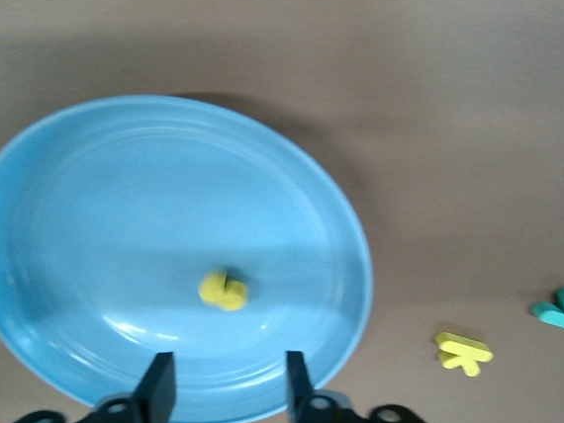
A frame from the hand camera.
Q: how far is the blue plate seen at [83, 242] off the gripper centerline, left or right in millimetres?
A: 78 to the left
Q: The blue plate seen at [83, 242] - up or down from the gripper axis in the wrist image?
A: up
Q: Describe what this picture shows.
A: A robot gripper is positioned over a plain surface with a large blue plate holding a small yellow object, and a yellow piece and a teal piece lie to the right.
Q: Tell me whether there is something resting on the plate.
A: Yes, there is something on the plate.
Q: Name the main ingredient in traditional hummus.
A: Chickpeas
